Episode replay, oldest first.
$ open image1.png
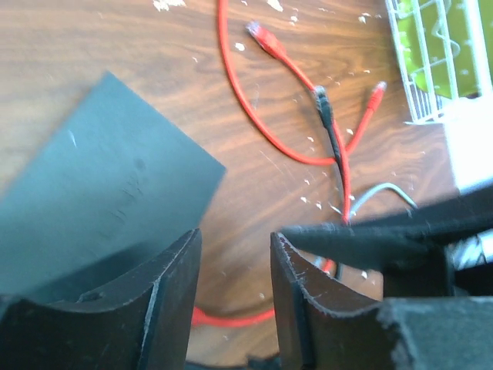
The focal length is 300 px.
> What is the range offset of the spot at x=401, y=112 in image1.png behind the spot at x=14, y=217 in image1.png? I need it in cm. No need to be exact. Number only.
34
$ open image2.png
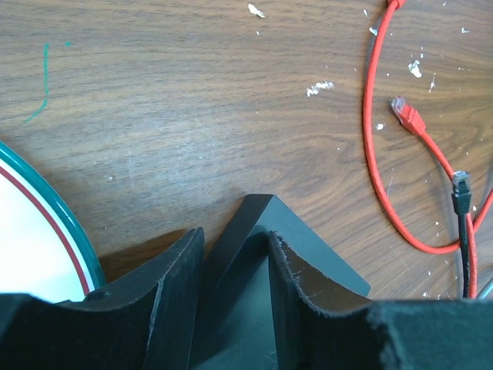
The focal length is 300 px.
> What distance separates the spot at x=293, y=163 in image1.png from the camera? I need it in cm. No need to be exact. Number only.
31
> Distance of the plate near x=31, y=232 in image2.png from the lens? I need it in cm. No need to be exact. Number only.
10
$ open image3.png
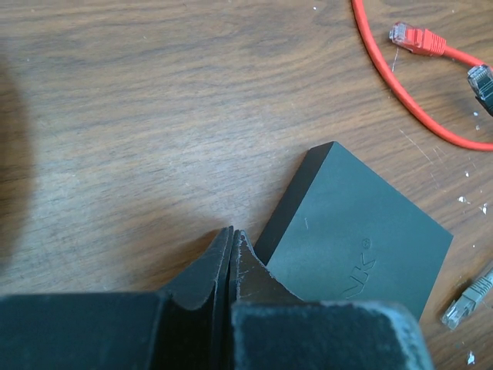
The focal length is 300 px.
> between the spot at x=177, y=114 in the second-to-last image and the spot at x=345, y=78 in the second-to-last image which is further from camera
spot at x=345, y=78 in the second-to-last image
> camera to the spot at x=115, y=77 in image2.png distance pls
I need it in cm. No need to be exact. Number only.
14
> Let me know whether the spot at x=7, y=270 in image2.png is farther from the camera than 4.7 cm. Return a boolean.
true
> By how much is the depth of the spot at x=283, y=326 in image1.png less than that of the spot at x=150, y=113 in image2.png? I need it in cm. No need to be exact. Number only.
5
